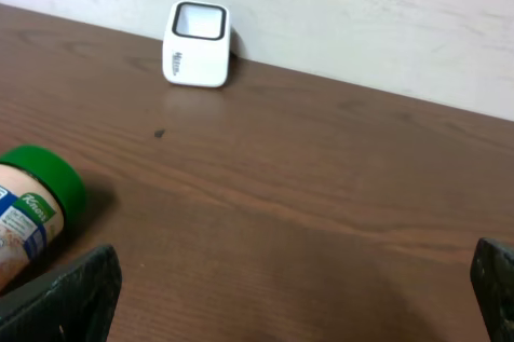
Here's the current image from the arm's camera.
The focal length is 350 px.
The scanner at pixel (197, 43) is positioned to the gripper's left.
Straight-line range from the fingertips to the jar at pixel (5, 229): 0.196 m.
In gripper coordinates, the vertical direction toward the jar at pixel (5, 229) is down.
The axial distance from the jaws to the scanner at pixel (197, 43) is 0.409 m.
